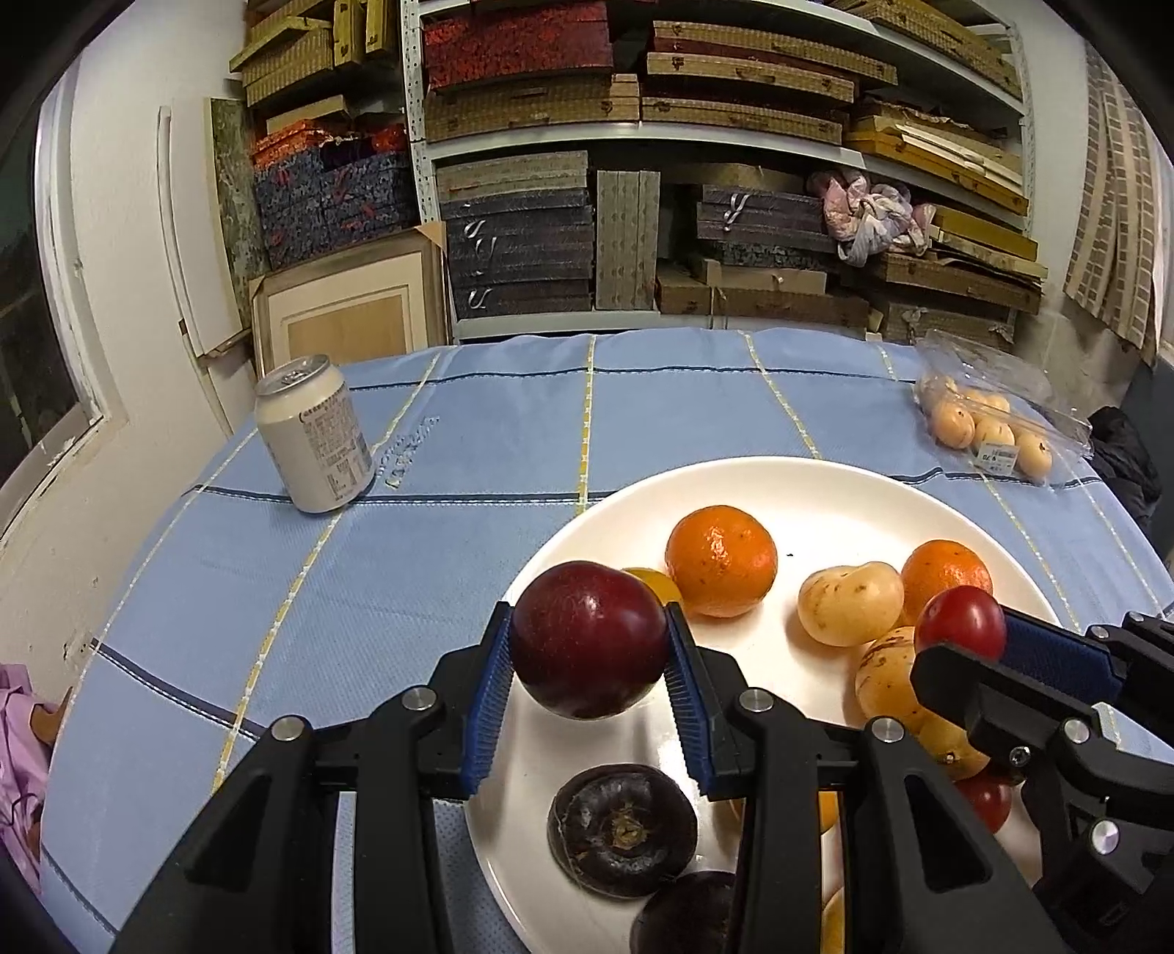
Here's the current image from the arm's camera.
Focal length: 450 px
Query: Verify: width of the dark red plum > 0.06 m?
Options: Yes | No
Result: No
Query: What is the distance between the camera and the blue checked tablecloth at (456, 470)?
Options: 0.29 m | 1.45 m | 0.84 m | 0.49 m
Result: 0.29 m
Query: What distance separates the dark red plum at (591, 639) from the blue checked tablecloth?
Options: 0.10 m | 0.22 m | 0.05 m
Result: 0.22 m
